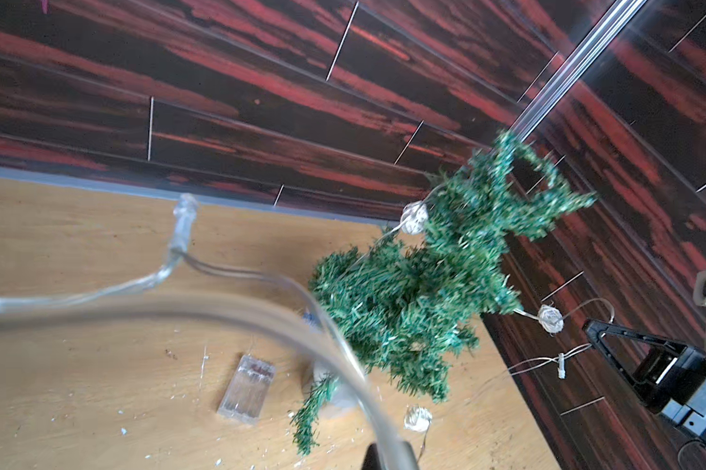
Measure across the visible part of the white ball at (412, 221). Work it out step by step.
Physical size ≈ 3.3 cm
Edge pixels: (409, 234), (419, 201)
Apparent size = √((419 − 409)² + (234 − 201)²) = 34 px
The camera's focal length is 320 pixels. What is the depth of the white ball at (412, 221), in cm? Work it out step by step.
Depth = focal length × physical size ÷ apparent size = 320 × 3.3 ÷ 34 = 31.1 cm
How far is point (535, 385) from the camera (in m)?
0.783
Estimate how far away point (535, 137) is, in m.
0.789
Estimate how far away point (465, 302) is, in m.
0.313
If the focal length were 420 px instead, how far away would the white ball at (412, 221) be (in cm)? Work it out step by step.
Depth = focal length × physical size ÷ apparent size = 420 × 3.3 ÷ 34 = 40.8 cm
